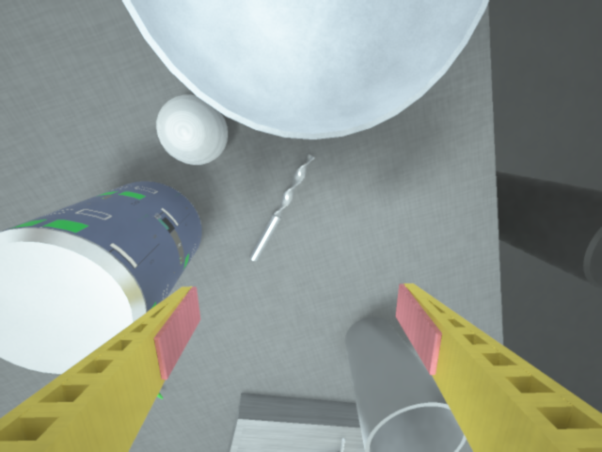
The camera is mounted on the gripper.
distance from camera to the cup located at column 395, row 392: 18.4cm.
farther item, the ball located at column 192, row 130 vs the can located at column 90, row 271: The ball.
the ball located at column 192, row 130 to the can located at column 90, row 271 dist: 9.1cm.
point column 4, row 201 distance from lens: 19.9cm.
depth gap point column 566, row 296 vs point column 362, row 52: 90.7cm.
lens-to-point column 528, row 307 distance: 108.8cm.
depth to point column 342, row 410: 29.5cm.
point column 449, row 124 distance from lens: 21.1cm.
